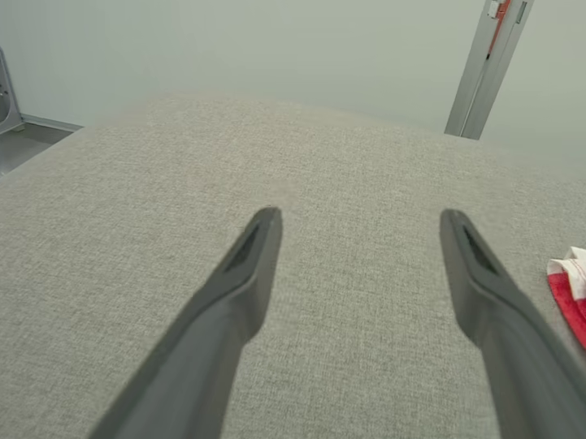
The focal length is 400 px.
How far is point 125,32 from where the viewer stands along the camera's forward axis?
0.808m

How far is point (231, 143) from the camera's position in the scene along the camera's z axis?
1.217 feet

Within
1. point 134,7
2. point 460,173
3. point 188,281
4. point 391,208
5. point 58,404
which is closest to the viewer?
point 58,404

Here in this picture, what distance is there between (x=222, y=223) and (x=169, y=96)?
262 mm

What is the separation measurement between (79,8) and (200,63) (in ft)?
0.844

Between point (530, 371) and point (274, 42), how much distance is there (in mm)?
772

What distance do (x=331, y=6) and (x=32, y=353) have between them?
670 millimetres

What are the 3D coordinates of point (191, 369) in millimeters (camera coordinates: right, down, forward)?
(-17, 25, 70)

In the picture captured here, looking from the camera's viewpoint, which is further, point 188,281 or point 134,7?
point 134,7

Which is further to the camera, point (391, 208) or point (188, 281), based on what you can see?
point (391, 208)

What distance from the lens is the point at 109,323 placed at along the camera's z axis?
8.63 inches

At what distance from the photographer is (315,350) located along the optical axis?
20.9cm

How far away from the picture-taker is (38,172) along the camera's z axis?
0.336m

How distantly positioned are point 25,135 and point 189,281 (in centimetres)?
99.9

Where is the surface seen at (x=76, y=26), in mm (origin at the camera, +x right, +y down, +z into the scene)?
(-433, -390, 829)

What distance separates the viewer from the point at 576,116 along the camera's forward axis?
0.658 metres

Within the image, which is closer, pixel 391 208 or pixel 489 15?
pixel 391 208

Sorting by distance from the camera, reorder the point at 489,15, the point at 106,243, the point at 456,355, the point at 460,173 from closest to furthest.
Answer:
the point at 456,355, the point at 106,243, the point at 460,173, the point at 489,15

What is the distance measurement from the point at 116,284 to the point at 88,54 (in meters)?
0.799

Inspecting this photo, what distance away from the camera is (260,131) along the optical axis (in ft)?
1.299

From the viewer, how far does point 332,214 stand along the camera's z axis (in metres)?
0.293

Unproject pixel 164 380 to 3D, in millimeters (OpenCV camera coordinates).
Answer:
(-20, 26, 67)

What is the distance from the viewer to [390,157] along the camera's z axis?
371 mm
